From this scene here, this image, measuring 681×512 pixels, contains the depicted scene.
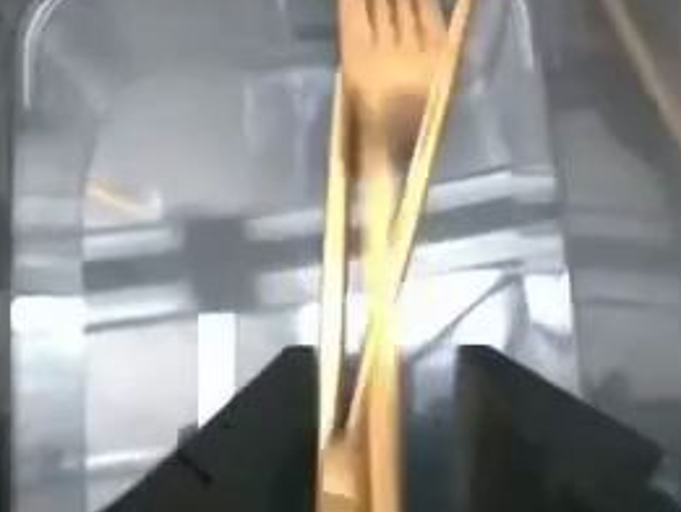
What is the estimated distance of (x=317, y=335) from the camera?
0.223 metres

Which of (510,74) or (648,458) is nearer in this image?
(648,458)

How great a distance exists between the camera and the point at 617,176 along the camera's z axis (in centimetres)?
23.6

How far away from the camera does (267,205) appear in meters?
0.233

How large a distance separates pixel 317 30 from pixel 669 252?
116 millimetres

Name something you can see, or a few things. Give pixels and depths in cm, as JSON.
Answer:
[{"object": "gold fork", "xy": [369, 205], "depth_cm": 22.9}]

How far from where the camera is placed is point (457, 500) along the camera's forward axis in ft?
0.712

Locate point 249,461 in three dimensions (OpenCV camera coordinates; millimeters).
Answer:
(-8, 17, 72)

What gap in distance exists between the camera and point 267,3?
0.244 metres

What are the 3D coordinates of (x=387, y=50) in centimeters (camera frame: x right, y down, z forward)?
(1.3, -5.7, 23.5)

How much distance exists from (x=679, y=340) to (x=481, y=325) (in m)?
0.053

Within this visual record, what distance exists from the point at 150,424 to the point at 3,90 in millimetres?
104

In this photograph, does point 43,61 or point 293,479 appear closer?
point 293,479

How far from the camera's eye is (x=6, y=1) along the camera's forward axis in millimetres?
238

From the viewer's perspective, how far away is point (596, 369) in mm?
227

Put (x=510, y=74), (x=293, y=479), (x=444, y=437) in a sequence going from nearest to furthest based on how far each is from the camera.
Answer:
(x=293, y=479)
(x=444, y=437)
(x=510, y=74)

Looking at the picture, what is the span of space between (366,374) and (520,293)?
0.048 metres

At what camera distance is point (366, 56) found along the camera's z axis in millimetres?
234
